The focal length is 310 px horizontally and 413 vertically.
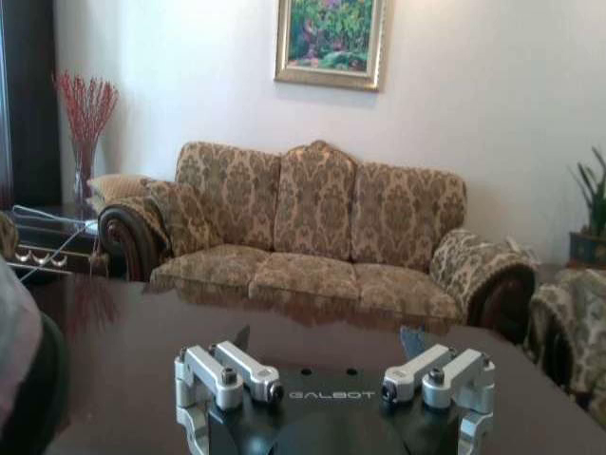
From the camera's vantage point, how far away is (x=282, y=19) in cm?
235.2

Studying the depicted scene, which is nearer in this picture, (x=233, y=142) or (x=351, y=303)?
(x=351, y=303)

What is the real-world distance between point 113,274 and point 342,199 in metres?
1.457

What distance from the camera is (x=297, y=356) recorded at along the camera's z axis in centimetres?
86.3

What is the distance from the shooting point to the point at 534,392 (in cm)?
81.9

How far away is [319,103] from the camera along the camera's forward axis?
2.420 meters

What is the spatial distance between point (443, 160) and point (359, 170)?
71.5cm

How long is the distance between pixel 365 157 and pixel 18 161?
101.97 inches

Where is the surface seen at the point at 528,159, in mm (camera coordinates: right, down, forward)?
(1706, -388, 2305)

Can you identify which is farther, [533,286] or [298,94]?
[298,94]

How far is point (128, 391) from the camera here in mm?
669

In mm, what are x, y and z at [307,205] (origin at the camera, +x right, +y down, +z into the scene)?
(29, -115, 2161)

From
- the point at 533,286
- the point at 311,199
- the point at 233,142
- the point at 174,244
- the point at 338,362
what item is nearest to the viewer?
the point at 338,362

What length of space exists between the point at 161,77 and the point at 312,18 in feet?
4.129

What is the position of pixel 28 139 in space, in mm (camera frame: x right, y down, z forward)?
(-2082, -503, 2353)

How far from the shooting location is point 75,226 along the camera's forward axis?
6.227 feet

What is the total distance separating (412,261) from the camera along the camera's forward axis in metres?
2.058

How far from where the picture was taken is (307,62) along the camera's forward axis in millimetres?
2386

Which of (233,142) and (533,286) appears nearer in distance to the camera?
(533,286)

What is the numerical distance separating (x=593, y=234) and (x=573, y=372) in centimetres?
131.8

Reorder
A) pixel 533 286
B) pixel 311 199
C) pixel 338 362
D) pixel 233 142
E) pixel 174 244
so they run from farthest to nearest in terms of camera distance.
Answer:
pixel 233 142 > pixel 311 199 > pixel 174 244 > pixel 533 286 > pixel 338 362

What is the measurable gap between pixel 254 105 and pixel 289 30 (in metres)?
0.501

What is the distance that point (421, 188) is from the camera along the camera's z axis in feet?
6.843
